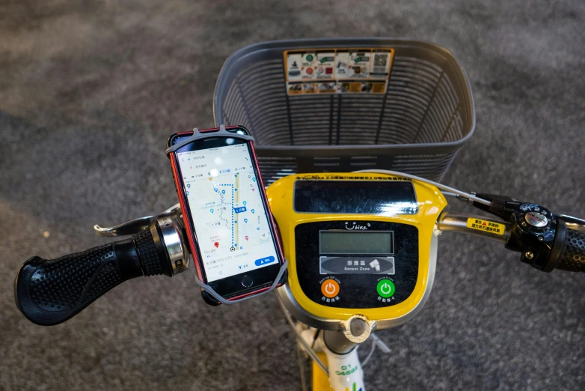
Query: Need to know how long the smartphone at <226, 215> is before moving on.
(1) 0.153 meters
(2) 0.071 meters
(3) 0.327 meters
Result: (1)
Query: More than 0.1 meters wide: is that true of the smartphone at <226, 215>?
(1) Yes
(2) No
Result: (2)
Query: To pick up the black handlebar grip at <84, 276>, how wide is it across?
(1) 0.041 meters
(2) 0.014 meters
(3) 0.023 meters
(4) 0.071 meters
Result: (1)
Query: How much length does the phone holder at <231, 135> have?
(1) 0.244 meters
(2) 0.153 meters
Result: (2)
Query: Figure out the length of the black handlebar grip at <84, 276>.
(1) 0.060 meters
(2) 0.271 meters
(3) 0.127 meters
(4) 0.577 meters
Result: (3)
Query: Give me the width of the phone holder at <231, 135>, please.
(1) 0.393 meters
(2) 0.082 meters
(3) 0.180 meters
(4) 0.860 meters
Result: (2)
